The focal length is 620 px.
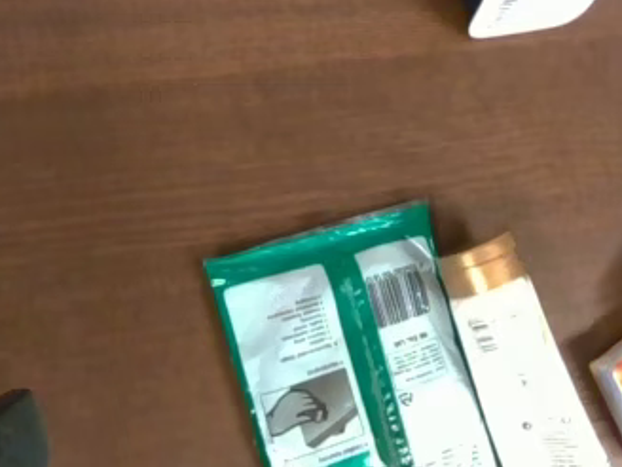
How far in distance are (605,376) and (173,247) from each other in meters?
0.281

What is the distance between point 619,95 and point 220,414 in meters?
0.348

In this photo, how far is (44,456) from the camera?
9.9 centimetres

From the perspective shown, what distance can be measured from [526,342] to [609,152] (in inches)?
6.43

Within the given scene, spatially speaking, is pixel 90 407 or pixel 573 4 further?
pixel 573 4

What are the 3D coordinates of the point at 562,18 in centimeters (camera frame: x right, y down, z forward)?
(17.5, -15.0, 41.0)

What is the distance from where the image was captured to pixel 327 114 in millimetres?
397

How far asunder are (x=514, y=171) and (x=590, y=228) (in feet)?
0.218

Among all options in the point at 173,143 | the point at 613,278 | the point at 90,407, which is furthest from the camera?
the point at 613,278

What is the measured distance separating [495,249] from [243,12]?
0.721 ft

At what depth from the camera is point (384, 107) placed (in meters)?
0.403

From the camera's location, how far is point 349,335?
366mm

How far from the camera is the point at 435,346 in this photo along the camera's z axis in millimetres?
371

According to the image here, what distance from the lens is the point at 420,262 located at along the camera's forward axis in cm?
37.7

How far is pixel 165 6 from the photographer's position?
392mm

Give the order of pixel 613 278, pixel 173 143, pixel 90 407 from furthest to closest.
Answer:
pixel 613 278, pixel 173 143, pixel 90 407

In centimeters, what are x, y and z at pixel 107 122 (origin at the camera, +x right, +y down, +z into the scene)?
(-12.3, -6.7, 37.9)

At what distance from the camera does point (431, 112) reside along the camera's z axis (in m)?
0.406

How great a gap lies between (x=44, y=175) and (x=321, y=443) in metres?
0.224

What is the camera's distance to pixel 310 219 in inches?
15.27

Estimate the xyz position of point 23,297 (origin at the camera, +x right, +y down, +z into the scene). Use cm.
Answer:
(-16.2, 3.6, 36.2)

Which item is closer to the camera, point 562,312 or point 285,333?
point 285,333

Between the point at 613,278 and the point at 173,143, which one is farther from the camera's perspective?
the point at 613,278
